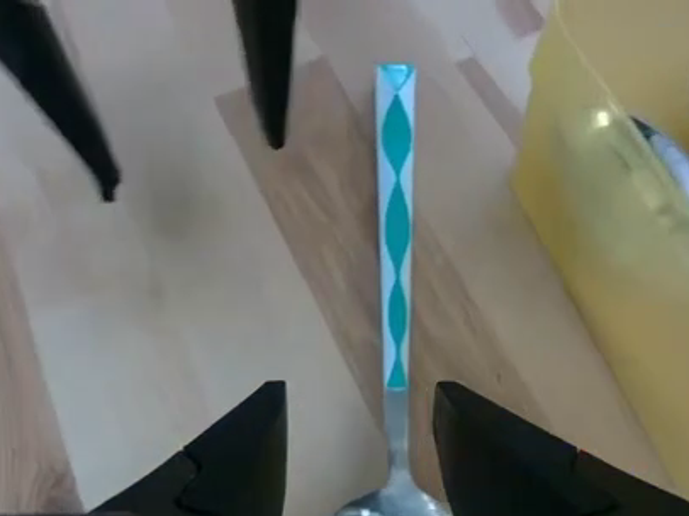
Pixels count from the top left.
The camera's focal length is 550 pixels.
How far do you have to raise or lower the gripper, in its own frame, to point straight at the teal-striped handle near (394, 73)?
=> Up 7 cm
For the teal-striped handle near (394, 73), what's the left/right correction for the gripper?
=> Right 2 cm
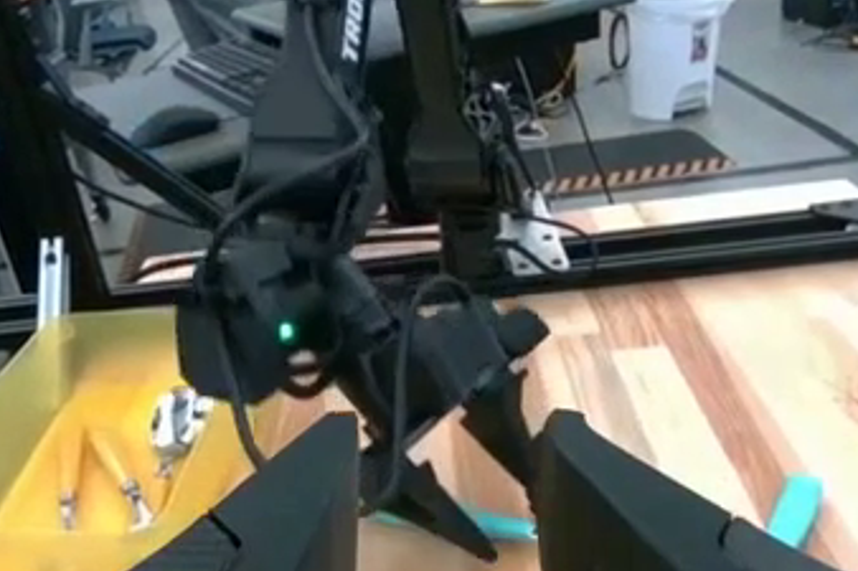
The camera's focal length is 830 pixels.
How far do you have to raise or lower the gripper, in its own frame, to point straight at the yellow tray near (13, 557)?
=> Down 24 cm
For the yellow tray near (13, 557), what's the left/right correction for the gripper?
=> Left 21 cm
